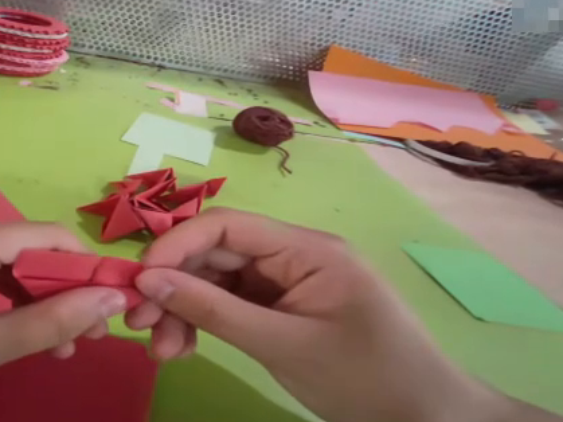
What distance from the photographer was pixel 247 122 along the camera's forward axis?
0.428 meters

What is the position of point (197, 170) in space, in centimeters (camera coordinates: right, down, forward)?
(-6.0, -4.1, 36.4)

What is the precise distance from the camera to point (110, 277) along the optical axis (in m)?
0.140

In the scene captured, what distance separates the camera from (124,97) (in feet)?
1.444

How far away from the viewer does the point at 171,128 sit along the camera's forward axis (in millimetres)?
407

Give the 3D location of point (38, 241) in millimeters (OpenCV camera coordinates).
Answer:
(-69, 16, 121)

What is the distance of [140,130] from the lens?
0.377 meters

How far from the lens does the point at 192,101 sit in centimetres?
49.8

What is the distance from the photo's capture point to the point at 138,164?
0.332 meters

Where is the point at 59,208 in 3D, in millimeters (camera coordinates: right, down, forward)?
(-126, 4, 245)

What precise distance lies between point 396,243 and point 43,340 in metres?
0.307

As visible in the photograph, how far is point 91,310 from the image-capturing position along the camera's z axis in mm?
128

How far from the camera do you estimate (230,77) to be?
2.202 feet
